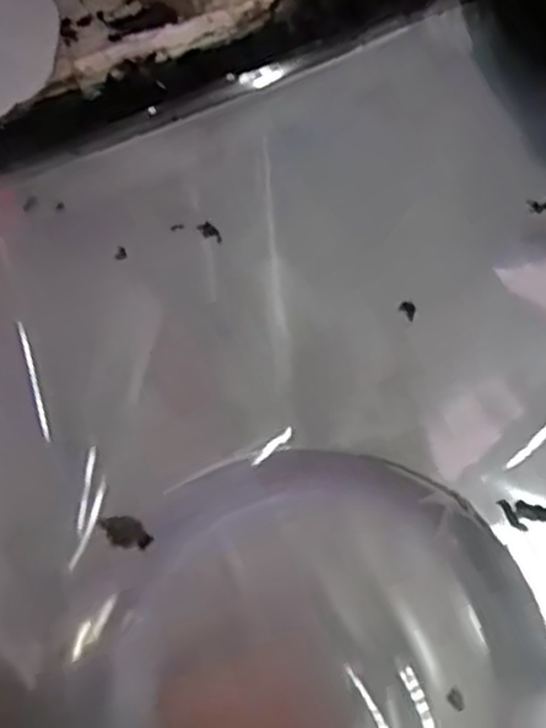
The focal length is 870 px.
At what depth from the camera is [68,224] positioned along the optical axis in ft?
1.641

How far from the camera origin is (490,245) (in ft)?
1.614

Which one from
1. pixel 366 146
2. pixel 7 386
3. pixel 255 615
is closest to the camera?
pixel 255 615

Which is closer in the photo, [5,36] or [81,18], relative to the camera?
[81,18]

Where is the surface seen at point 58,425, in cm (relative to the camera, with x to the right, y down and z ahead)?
(-13.1, 3.8, 56.3)

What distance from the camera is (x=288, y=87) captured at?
496mm

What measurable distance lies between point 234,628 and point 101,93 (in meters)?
0.309

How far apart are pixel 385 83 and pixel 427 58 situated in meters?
0.029

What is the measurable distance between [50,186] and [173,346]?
116 mm

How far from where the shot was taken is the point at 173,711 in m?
0.474

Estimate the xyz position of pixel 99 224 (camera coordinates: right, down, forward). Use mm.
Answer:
(-96, -79, 502)

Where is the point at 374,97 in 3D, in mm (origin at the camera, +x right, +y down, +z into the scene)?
(59, -155, 498)

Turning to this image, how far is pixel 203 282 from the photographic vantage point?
515 millimetres

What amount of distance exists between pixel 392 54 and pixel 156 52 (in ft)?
0.452

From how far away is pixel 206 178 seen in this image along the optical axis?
19.74 inches

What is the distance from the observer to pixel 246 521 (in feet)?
1.441

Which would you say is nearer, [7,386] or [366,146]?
[366,146]

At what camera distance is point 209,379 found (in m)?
0.552

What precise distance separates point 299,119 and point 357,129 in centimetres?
3.4

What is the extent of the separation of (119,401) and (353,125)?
8.70 inches

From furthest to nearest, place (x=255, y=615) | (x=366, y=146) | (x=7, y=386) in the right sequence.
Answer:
(x=7, y=386) > (x=366, y=146) > (x=255, y=615)

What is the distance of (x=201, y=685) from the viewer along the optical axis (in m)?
0.468

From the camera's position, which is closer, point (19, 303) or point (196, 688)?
point (196, 688)
